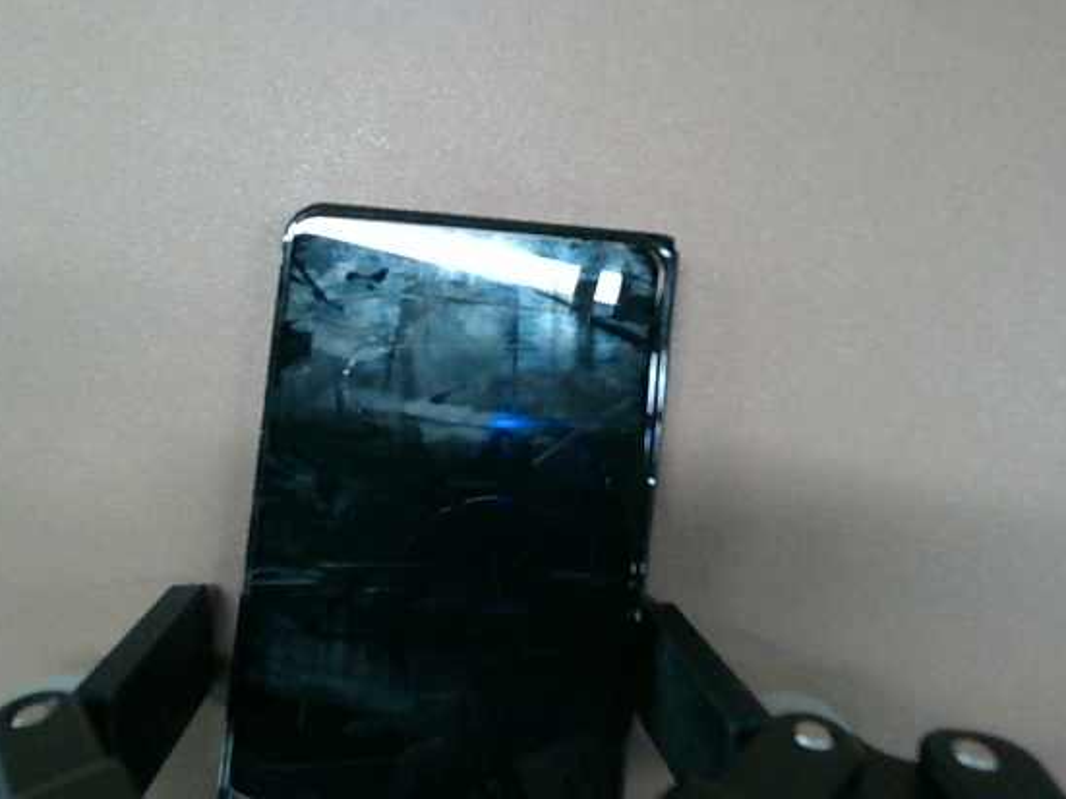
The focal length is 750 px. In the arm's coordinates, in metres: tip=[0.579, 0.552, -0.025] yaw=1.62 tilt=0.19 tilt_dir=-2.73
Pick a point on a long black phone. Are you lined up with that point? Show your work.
Long black phone: pixel (453, 511)
Going straight down, the gripper lands at: (437, 610)
Error right in the picture ≈ 0.007 m
Error up in the picture ≈ 0.027 m
Picture right, in the arm's axes = (cos(yaw), sin(yaw)) = (cos(1.62), sin(1.62)) = (-0.049, 0.999)
Picture up, in the arm's axes = (-sin(yaw), cos(yaw)) = (-0.999, -0.049)
Move = error right × picture right + error up × picture up = 0.007 × (-0.049, 0.999) + 0.027 × (-0.999, -0.049) = (-0.027, 0.006) m
Goal = tip + move = (0.579, 0.552) + (-0.027, 0.006) = (0.552, 0.558) m
Length of the move = √((-0.027)² + 0.006²) = 0.028 m
Lined up (within 0.02 m)? 0.028 ≥ 0.02, so no
